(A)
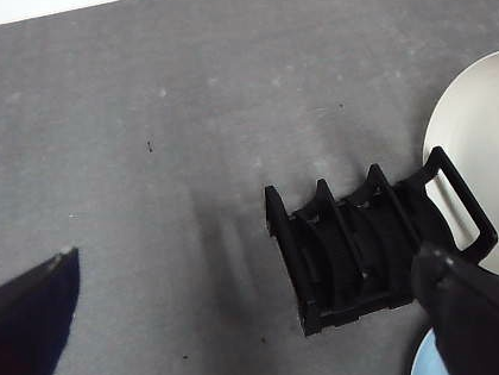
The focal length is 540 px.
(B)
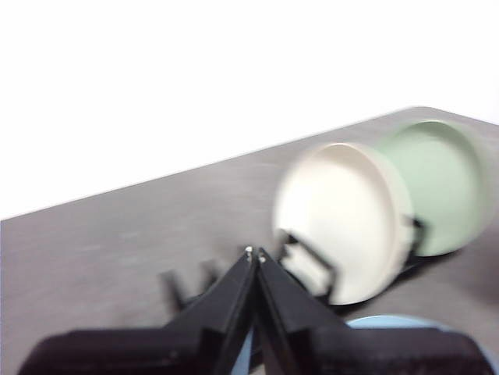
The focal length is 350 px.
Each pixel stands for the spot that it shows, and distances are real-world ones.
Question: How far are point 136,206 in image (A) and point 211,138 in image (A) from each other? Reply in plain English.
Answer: A straight line from point 136,206 in image (A) to point 211,138 in image (A) would be 12.3cm long.

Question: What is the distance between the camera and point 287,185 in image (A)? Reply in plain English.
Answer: Point 287,185 in image (A) has a depth from the camera of 60.4cm.

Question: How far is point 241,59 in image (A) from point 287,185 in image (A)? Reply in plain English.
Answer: The real-world distance between point 241,59 in image (A) and point 287,185 in image (A) is approximately 21.3cm.

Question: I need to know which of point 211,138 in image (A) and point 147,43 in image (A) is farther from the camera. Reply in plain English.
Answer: Of point 211,138 in image (A) and point 147,43 in image (A), the more remote from the camera is point 147,43 in image (A).

